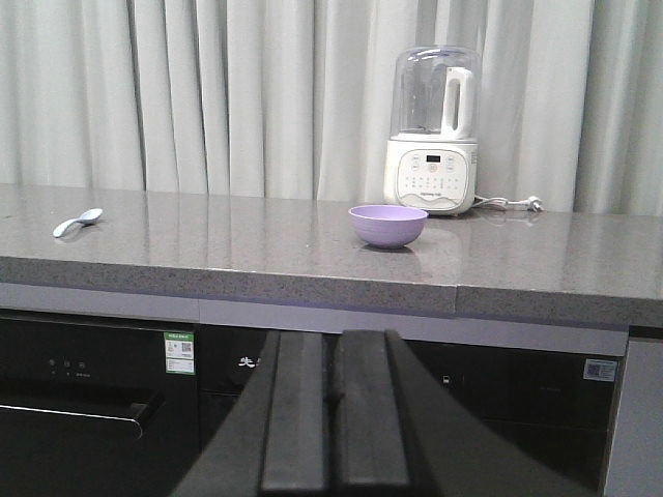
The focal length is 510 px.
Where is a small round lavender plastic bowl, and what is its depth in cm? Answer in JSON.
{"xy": [388, 224], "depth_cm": 81.2}
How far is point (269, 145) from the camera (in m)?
1.35
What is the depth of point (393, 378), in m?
0.10
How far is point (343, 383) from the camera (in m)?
0.09
